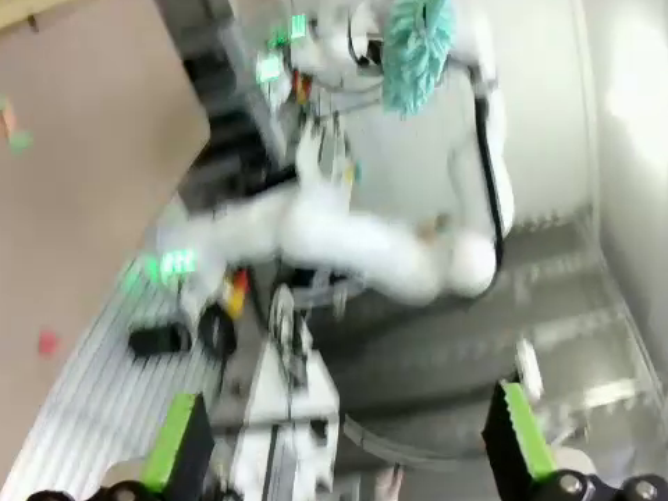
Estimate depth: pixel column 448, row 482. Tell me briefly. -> 2.7 m, roughly.
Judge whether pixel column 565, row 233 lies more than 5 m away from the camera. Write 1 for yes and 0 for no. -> 0
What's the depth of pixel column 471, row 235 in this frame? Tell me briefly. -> 1.0 m from the camera.
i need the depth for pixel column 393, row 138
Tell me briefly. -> It's 3.8 m away.
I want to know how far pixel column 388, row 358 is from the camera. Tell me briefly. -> I'd say 3.5 m.
